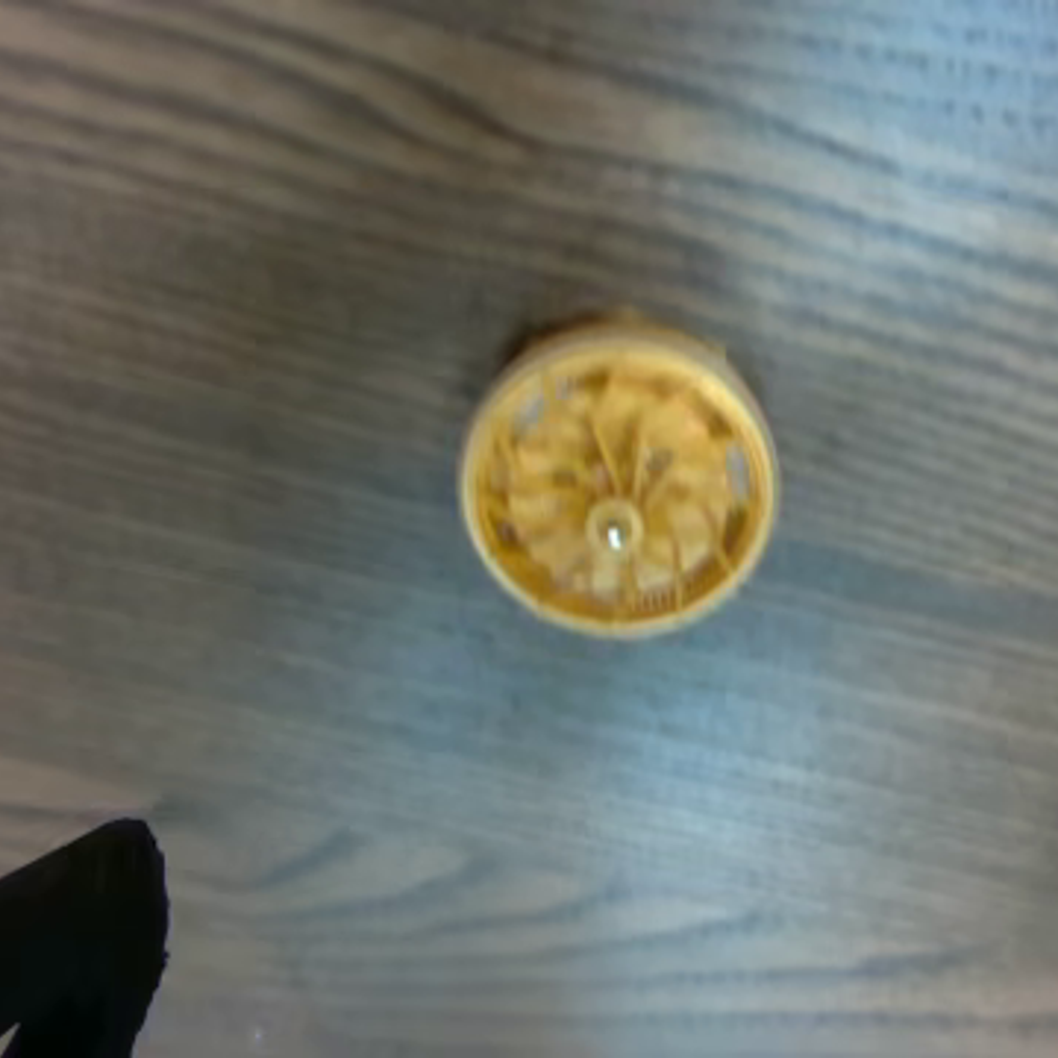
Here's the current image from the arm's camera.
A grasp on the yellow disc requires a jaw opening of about 49mm.
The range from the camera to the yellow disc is 150mm.
